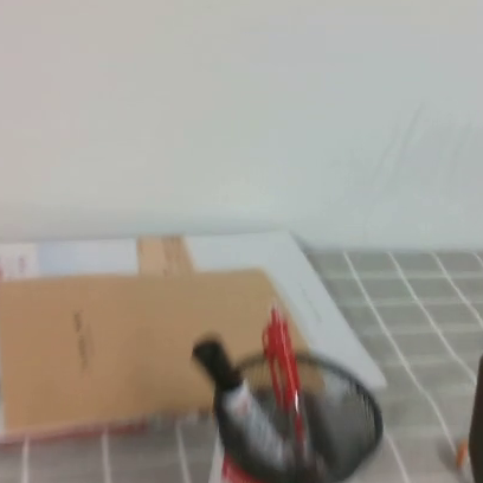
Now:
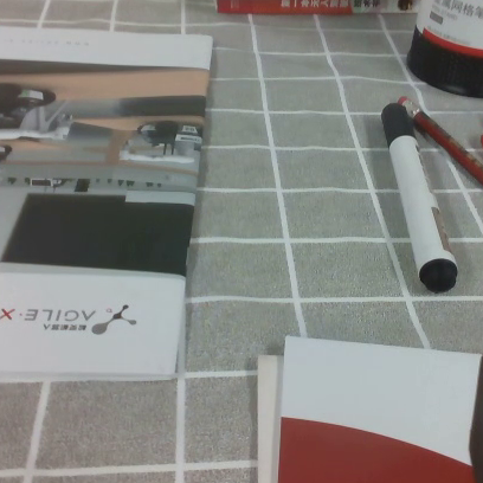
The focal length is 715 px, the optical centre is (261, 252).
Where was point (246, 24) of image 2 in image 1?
[19, 467]
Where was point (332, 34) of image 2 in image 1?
[119, 476]
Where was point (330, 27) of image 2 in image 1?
[120, 458]
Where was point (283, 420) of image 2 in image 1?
out of view
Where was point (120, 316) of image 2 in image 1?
out of view
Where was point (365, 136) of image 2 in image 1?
out of view
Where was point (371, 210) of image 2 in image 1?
out of view
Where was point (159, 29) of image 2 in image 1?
out of view
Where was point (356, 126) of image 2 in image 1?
out of view
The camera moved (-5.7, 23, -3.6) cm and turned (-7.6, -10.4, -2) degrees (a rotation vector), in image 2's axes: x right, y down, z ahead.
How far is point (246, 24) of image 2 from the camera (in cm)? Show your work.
Same point in image 1: (19, 467)
Lens distortion: small
With the camera's turn undone = (19, 467) rotated by (7.6, 10.4, 2) degrees = (156, 354)
Parallax in y = 354 - 24 = 330 px
Pixels from centre = 354 - 252 = 102 px
Depth = (focal length * move down - pixels from centre * move ahead) / parallax = (715 * 23 - 102 * (-3.6)) / 330 = (16445 - (-367.2)) / 330 = 16812.2 / 330 = 50.9 cm
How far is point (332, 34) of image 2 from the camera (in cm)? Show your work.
Same point in image 1: (119, 476)
Lens distortion: small
With the camera's turn undone = (119, 476) rotated by (7.6, 10.4, 2) degrees = (247, 369)
Parallax in y = 369 - 34 = 335 px
Pixels from centre = 369 - 252 = 117 px
Depth = (focal length * move down - pixels from centre * move ahead) / parallax = (715 * 23 - 117 * (-3.6)) / 335 = (16445 - (-421.2)) / 335 = 16866.2 / 335 = 50.3 cm
